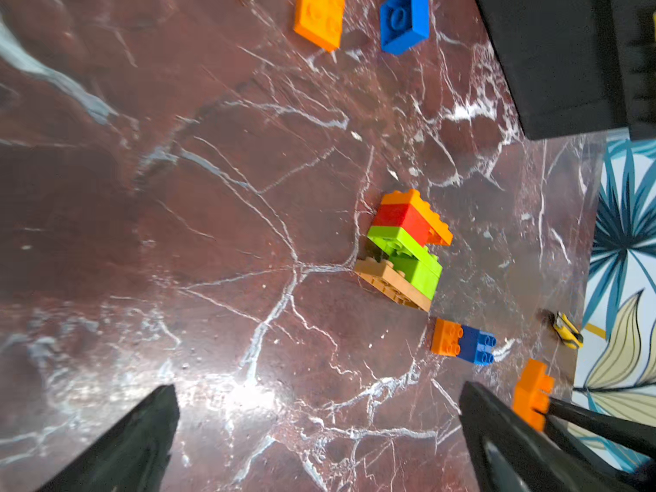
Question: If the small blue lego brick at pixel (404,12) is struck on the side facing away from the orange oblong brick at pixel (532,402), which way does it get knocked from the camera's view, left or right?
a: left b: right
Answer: b

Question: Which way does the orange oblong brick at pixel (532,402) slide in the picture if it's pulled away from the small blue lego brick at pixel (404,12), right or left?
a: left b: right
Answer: b

